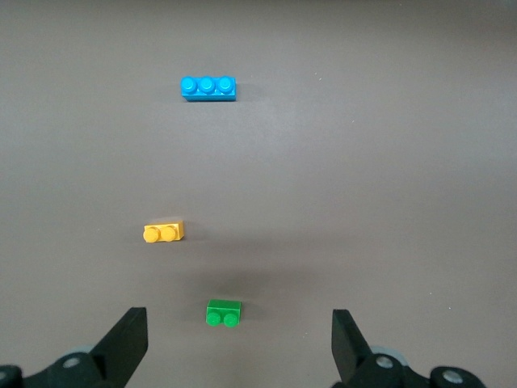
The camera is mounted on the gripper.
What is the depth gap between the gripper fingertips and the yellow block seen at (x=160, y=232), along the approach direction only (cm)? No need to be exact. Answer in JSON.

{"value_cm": 40}

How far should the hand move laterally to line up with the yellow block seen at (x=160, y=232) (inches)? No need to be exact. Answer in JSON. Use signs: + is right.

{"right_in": -7}

